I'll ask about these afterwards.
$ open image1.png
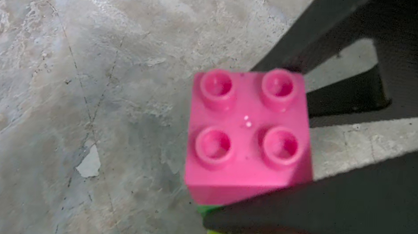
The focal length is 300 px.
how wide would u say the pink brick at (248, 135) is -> approx. 3.3 centimeters
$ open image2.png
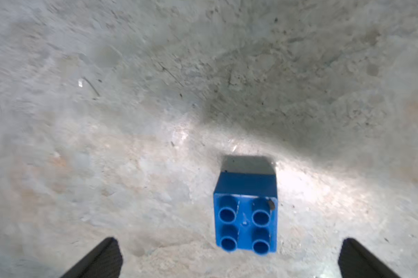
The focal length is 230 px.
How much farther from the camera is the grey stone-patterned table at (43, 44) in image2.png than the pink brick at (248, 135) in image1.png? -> 4.7 centimeters
